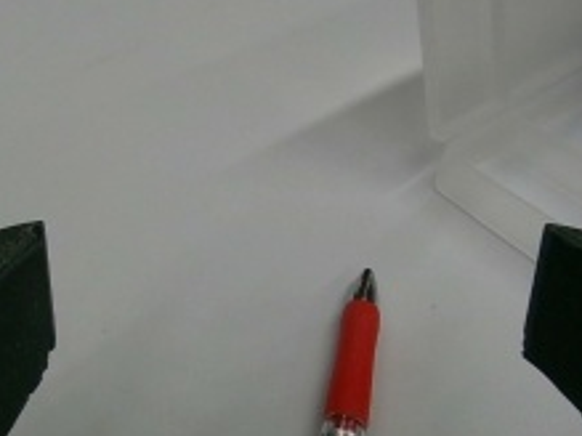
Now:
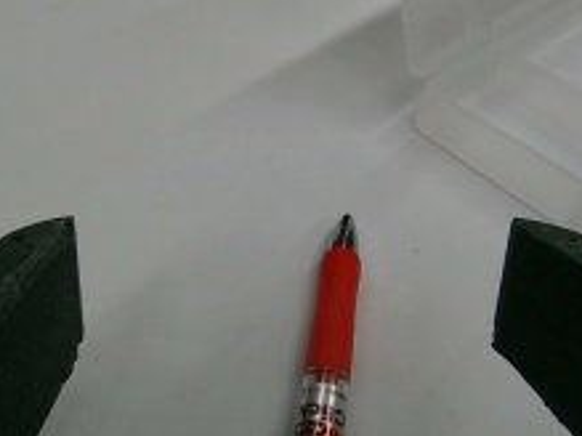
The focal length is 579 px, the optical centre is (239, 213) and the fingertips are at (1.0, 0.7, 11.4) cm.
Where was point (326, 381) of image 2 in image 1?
[344, 427]
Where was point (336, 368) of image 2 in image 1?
[354, 415]
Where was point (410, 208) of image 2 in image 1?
[428, 266]
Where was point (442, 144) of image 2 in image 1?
[461, 206]
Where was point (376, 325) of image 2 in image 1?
[393, 378]
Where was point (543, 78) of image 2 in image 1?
[559, 146]
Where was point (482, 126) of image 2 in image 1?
[499, 190]
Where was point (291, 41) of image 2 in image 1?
[315, 102]
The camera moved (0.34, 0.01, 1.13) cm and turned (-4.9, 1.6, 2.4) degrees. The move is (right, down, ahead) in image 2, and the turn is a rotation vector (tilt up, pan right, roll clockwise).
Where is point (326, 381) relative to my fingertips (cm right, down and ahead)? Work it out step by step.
Match in image 1: (344, 427)
Lens distortion: small, but there's too little parallax to triangulate reliably
Depth ≈ 14.7 cm
Right of the camera = (x − centre x) × depth / focal length = (326 − 239) × 14.7 / 579 = 2.2 cm
Down from the camera = (y − centre y) × depth / focal length = (381 − 213) × 14.7 / 579 = 4.3 cm
From the fingertips = (right, down, depth) − fingertips = (2.2, 4.3, 14.7) − (1.0, 0.7, 11.4) = (1.2, 3.6, 3.3) cm
Between the fingers? no
